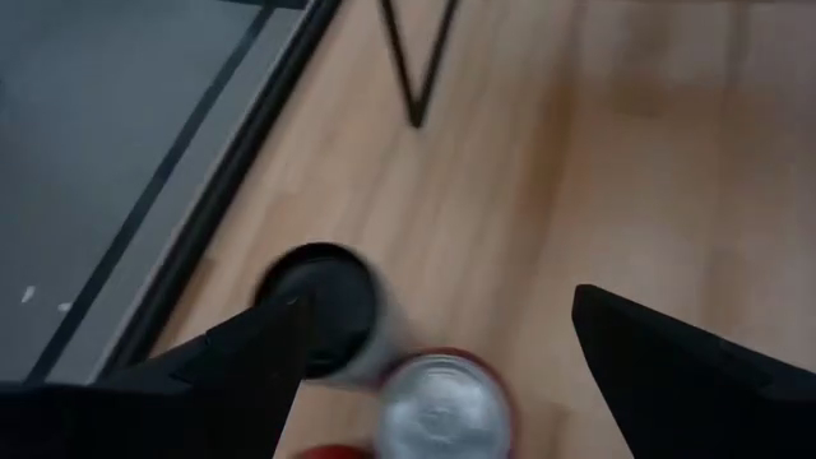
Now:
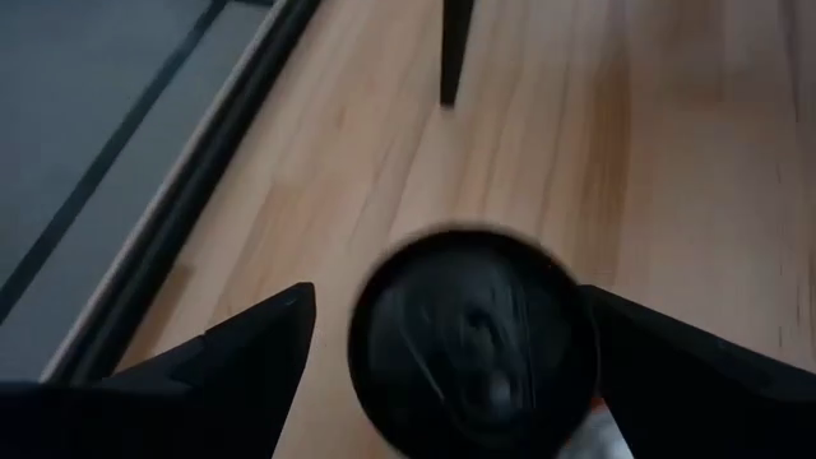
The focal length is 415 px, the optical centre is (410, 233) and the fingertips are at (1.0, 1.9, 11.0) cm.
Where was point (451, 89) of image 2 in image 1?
[419, 114]
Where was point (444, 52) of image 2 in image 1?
[407, 85]
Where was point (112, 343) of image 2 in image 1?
[152, 329]
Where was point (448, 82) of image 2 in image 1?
[415, 108]
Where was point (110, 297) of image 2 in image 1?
[154, 287]
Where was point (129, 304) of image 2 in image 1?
[167, 292]
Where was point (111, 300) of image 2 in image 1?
[155, 289]
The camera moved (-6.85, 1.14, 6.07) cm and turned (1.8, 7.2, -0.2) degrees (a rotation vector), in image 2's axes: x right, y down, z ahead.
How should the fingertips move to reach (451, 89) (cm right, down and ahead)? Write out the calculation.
Match in image 1: (419, 114)
Lens distortion: small
With the camera's turn undone = (419, 114) rotated by (-1.8, -7.2, 0.2) degrees = (367, 127)
Parallax in x = 367 - 451 = -84 px
Pixels from centre = 367 - 410 = -43 px
Depth = (focal length · move right - pixels from centre · move ahead) / parallax = (415 · (-6.85) - (-43) · 6.07) / (-84) = (-2842.75 - (-261.01)) / (-84) = -2581.74 / (-84) = 30.7 cm
Right of the camera = (x - centre x) · depth / focal length = (451 - 410) · 30.7 / 415 = 3.0 cm
Down from the camera = (y - centre y) · depth / focal length = (89 - 233) · 30.7 / 415 = -10.7 cm
Offset = (right, down, depth) - fingertips = (3.0, -10.7, 30.7) - (1.0, 1.9, 11.0) = (2.0, -12.6, 19.7) cm
If I closed now, would that point be between the fingertips? no
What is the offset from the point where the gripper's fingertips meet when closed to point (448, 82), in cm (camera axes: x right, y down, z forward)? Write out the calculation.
Match in image 1: (415, 108)
Lens distortion: small
With the camera's turn undone = (415, 108) rotated by (-1.8, -7.2, 0.2) degrees = (363, 121)
Parallax in x = 363 - 448 = -85 px
Pixels from centre = 363 - 410 = -47 px
Depth = (focal length · move right - pixels from centre · move ahead) / parallax = (415 · (-6.85) - (-47) · 6.07) / (-85) = (-2842.75 - (-285.29)) / (-85) = -2557.46 / (-85) = 30.1 cm
Right of the camera = (x - centre x) · depth / focal length = (448 - 410) · 30.1 / 415 = 2.8 cm
Down from the camera = (y - centre y) · depth / focal length = (82 - 233) · 30.1 / 415 = -11.0 cm
Offset = (right, down, depth) - fingertips = (2.8, -11.0, 30.1) - (1.0, 1.9, 11.0) = (1.8, -12.9, 19.1) cm
If I closed now, would that point be between the fingertips? no
